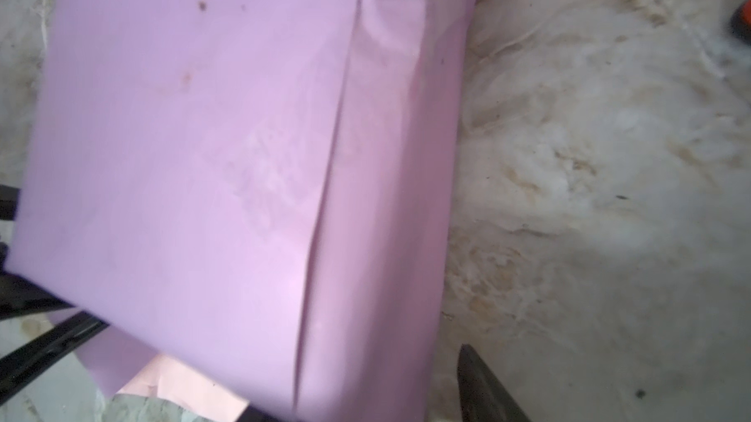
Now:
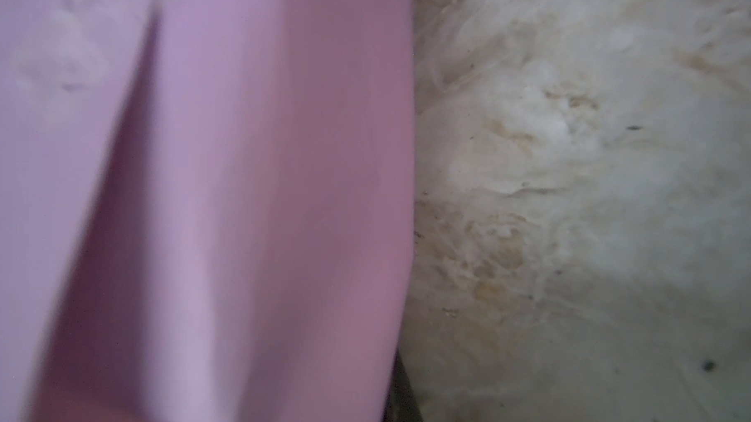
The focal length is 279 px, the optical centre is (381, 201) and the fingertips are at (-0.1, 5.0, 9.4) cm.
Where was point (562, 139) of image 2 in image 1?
[561, 195]
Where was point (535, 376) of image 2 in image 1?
[506, 377]
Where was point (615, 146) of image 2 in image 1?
[603, 209]
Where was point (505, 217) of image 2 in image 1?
[504, 249]
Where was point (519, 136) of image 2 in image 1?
[527, 184]
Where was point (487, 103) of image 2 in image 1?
[505, 151]
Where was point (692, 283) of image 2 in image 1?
[641, 330]
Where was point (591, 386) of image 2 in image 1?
[549, 392]
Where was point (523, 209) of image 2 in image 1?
[519, 245]
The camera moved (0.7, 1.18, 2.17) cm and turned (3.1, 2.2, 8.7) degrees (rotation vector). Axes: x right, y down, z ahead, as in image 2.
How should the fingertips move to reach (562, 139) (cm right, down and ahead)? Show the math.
Same point in image 1: (561, 195)
Lens distortion: small, but non-square pixels can throw off triangulation
Estimated depth ≈ 9.0 cm
Right of the camera = (x - centre x) · depth / focal length = (562 - 381) · 9.0 / 279 = 5.8 cm
Down from the camera = (y - centre y) · depth / focal length = (139 - 201) · 9.0 / 279 = -2.0 cm
From the fingertips = (right, down, depth) - fingertips = (5.8, -2.0, 9.0) - (-0.1, 5.0, 9.4) = (5.9, -7.0, -0.4) cm
Would the fingertips close on that exact spot? no
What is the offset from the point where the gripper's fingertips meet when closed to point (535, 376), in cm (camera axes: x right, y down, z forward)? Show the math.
Same point in image 1: (506, 377)
Lens distortion: small, but non-square pixels can throw off triangulation
Estimated depth ≈ 8.3 cm
Right of the camera ≈ 4.6 cm
Down from the camera ≈ 4.9 cm
From the fingertips = (right, down, depth) - fingertips = (4.6, 4.9, 8.3) - (-0.1, 5.0, 9.4) = (4.7, -0.1, -1.1) cm
Would the fingertips close on that exact spot? maybe
